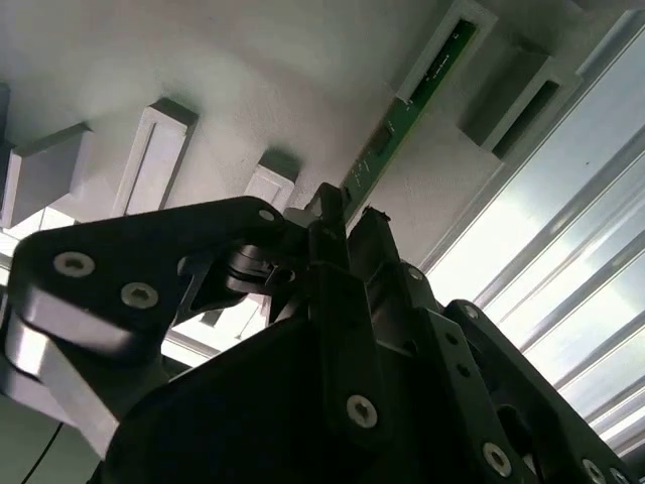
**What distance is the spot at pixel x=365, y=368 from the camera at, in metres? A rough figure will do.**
0.07 metres

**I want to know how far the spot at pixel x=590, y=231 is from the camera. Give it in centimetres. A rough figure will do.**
19 centimetres

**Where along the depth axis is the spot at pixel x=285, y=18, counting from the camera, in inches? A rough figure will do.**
6 inches

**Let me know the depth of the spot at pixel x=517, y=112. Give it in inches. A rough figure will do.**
5 inches

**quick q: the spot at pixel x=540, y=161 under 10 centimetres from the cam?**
no

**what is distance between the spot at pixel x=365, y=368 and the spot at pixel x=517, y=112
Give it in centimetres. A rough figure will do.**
11 centimetres

